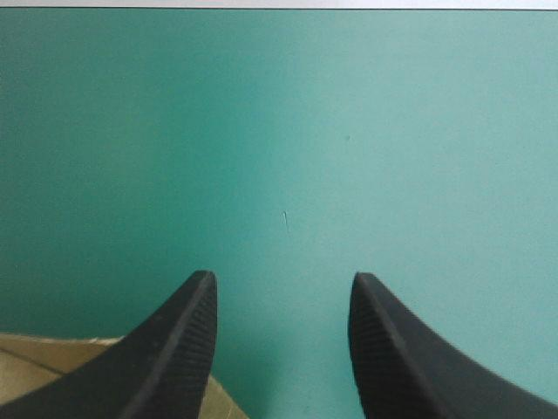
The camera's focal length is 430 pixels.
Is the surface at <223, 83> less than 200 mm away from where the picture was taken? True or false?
false
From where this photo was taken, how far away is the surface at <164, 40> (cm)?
The surface at <164, 40> sits about 46.3 cm away.
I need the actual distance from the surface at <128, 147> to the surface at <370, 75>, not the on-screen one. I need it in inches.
9.6 in or so.
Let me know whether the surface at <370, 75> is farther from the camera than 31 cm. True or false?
true
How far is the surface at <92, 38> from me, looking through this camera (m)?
That's 0.477 m.
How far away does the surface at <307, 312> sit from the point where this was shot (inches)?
The camera is 13.6 in from the surface at <307, 312>.
